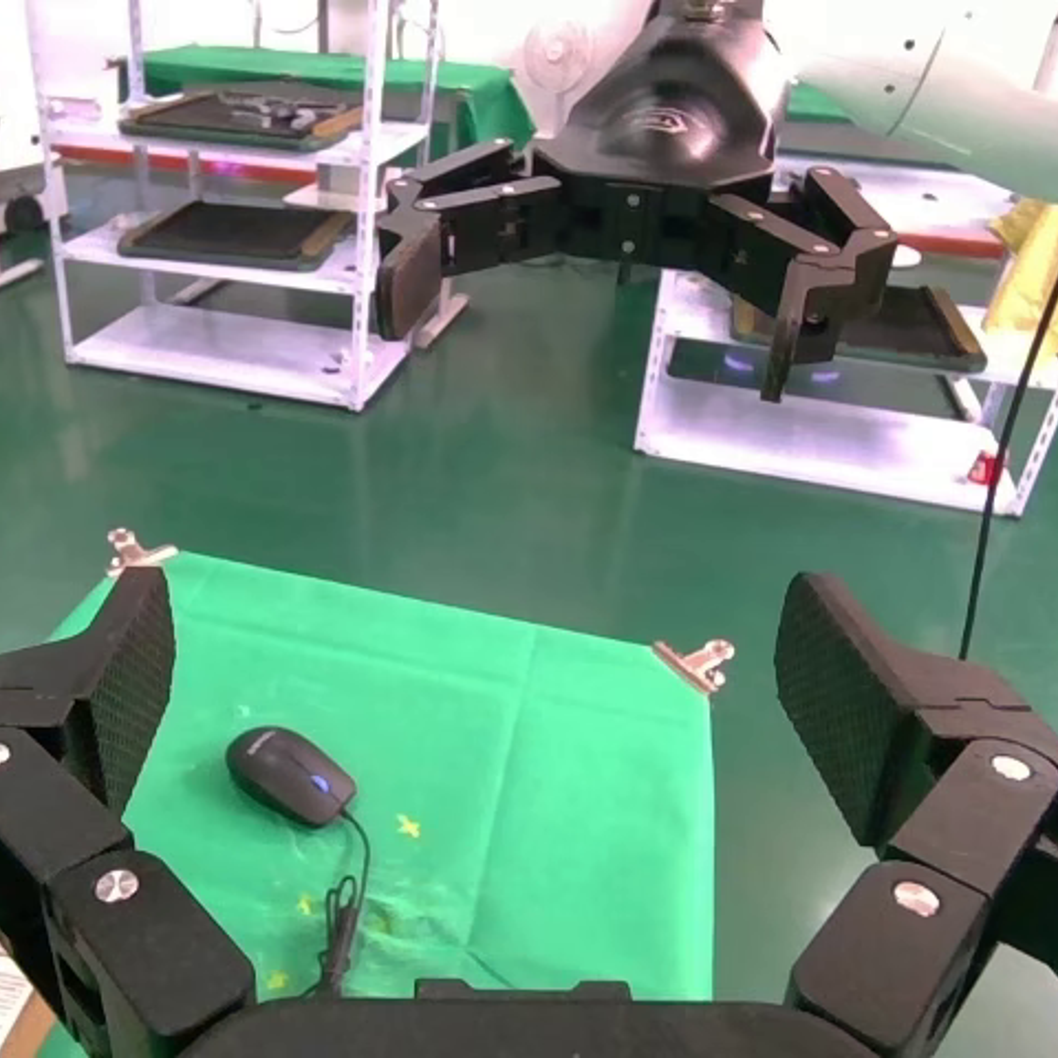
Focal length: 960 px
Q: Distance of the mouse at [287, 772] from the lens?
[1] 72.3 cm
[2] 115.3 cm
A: [1]
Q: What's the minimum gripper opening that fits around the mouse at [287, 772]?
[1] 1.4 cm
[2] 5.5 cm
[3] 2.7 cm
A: [2]
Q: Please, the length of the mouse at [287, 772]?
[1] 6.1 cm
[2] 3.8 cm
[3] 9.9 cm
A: [3]
